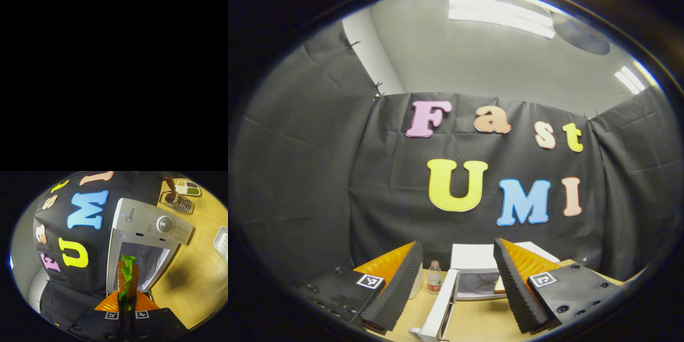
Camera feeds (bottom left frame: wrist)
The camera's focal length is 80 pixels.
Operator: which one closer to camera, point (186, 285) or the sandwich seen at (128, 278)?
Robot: sandwich seen at (128, 278)
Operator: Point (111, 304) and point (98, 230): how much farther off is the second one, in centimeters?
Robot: 43.8
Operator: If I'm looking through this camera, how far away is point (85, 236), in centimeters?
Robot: 54.5
